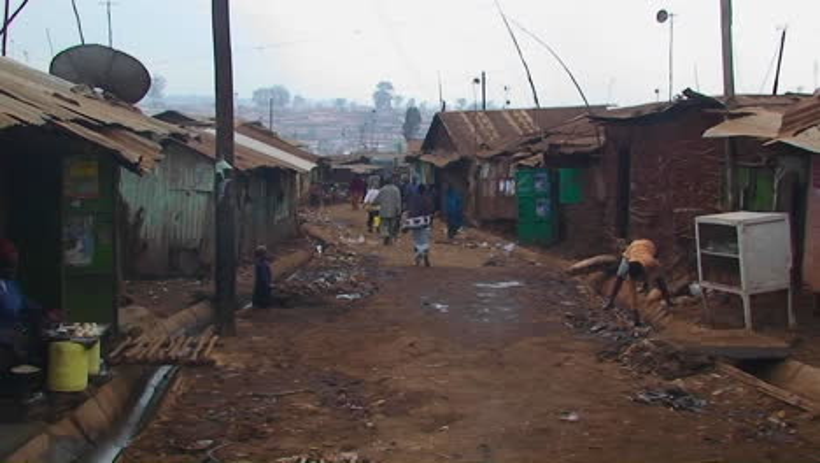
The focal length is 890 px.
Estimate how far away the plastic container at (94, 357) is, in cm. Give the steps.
Endpoints: (96, 339), (97, 375)
Real size ≈ 31.1 cm
Size in pixels = √((97 - 96)² + (375 - 339)²) = 36 px
Distance = focal length × real size / size in pixels = 890 × 31.1 / 36 = 768.9 cm
